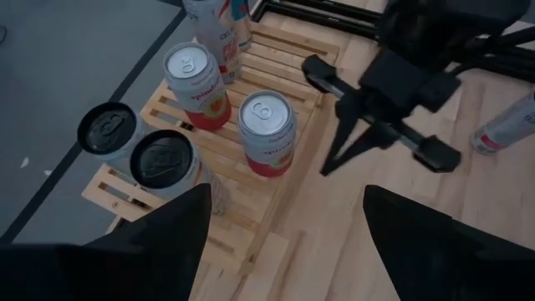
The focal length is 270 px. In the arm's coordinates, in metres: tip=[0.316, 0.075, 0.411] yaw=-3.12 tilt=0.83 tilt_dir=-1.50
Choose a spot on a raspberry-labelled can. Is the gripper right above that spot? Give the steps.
Raspberry-labelled can: at (194, 79)
Spot straight below the gripper: (288, 273)
Gap right in the picture ≈ -0.102 m
Gap up in the picture ≈ 0.183 m
Picture right, in the arm's axes = (cos(yaw), sin(yaw)) = (cos(-3.12), sin(-3.12)) = (-1.000, -0.022)
Picture up, in the arm's axes = (-sin(yaw), cos(yaw)) = (0.022, -1.000)
Move = gap right * picture right + gap up * picture up = -0.102 * (-1.000, -0.022) + 0.183 * (0.022, -1.000) = (0.106, -0.181) m
New position = tip + move = (0.316, 0.075) + (0.106, -0.181) = (0.422, -0.106) m
Distance to move = sqrt(0.106^2 + (-0.181)^2) = 0.210 m
Lined up (within 0.02 m)? 0.210 >= 0.02, so no
